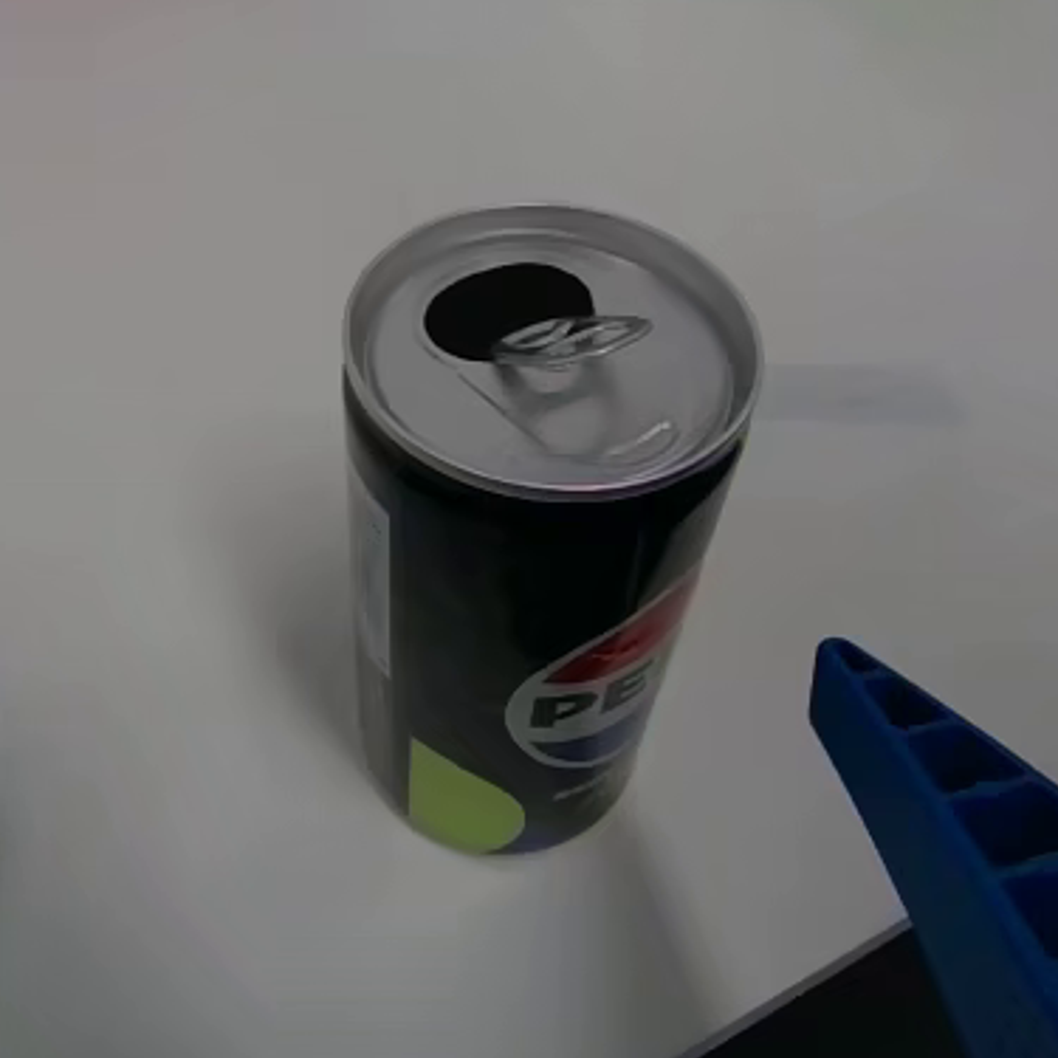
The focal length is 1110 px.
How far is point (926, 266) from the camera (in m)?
0.305
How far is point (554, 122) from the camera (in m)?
0.359
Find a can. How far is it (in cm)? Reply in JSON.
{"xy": [540, 461], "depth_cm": 12.8}
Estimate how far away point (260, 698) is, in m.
0.215
